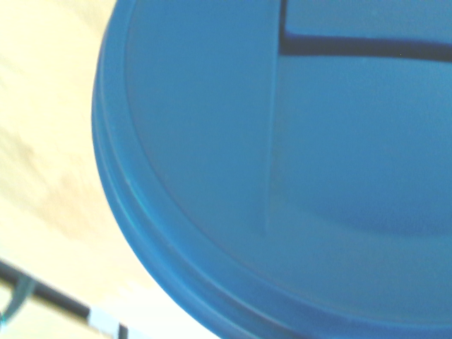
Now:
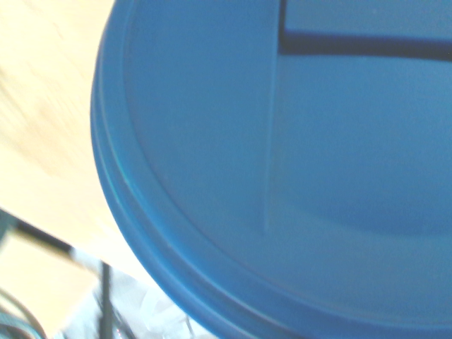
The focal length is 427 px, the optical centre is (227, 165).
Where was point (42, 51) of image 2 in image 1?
[67, 119]
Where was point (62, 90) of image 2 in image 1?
[84, 154]
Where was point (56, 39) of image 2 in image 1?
[80, 109]
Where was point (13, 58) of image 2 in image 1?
[41, 126]
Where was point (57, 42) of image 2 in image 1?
[80, 110]
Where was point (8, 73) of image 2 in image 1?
[36, 139]
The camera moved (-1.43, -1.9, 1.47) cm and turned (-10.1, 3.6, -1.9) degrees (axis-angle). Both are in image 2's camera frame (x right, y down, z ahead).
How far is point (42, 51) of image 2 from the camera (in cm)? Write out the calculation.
Match in image 1: (67, 119)
Lens distortion: small
With the camera's turn undone = (67, 119) rotated by (10.1, -3.6, 1.9) degrees = (32, 32)
Parallax in y = 32 − 51 = -19 px
Pixels from centre = 32 − 165 = -133 px
Depth = (focal length × move down − pixels from centre × move ahead) / parallax = (427 × (-1.9) − (-133) × 1.47) / (-19) = (-811.3 − (-195.51)) / (-19) = -615.79 / (-19) = 32.4 cm
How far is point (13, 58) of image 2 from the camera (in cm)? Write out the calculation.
Match in image 1: (41, 126)
Lens distortion: small
With the camera's turn undone = (41, 126) rotated by (10.1, -3.6, 1.9) degrees = (4, 38)
Parallax in y = 38 − 58 = -20 px
Pixels from centre = 38 − 165 = -127 px
Depth = (focal length × move down − pixels from centre × move ahead) / parallax = (427 × (-1.9) − (-127) × 1.47) / (-20) = (-811.3 − (-186.69)) / (-20) = -624.61 / (-20) = 31.2 cm
